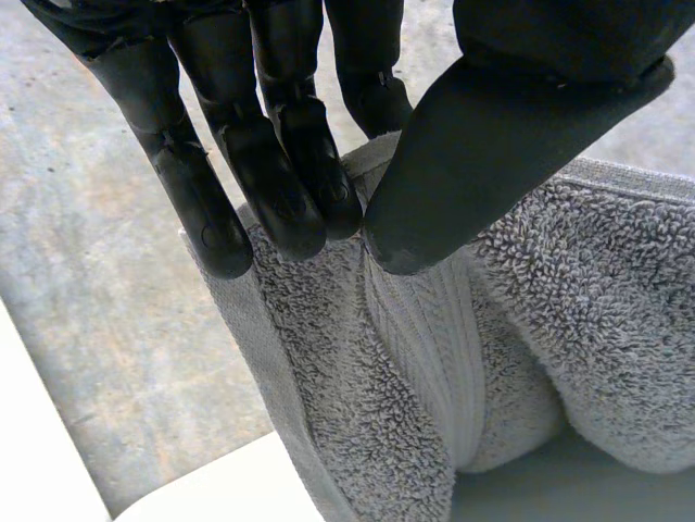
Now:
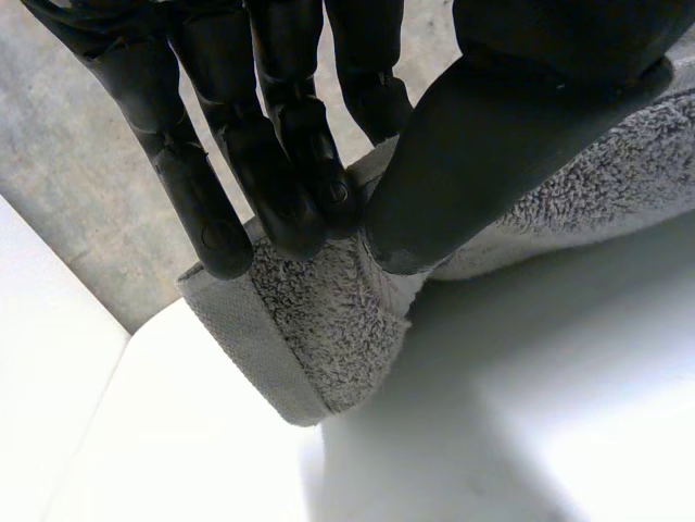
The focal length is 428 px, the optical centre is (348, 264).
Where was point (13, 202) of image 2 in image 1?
[37, 356]
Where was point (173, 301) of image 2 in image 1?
[169, 481]
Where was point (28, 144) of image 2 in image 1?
[69, 302]
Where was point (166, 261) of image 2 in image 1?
[171, 436]
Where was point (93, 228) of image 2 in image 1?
[106, 391]
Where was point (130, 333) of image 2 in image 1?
[114, 515]
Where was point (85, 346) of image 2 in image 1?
out of view
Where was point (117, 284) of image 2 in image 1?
[114, 454]
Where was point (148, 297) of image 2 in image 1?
[143, 473]
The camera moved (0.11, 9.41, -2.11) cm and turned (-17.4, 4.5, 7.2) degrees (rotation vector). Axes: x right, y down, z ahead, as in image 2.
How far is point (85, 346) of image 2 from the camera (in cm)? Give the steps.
Same point in image 1: out of view, so can't triangulate
Depth by eye ≈ 53.7 cm
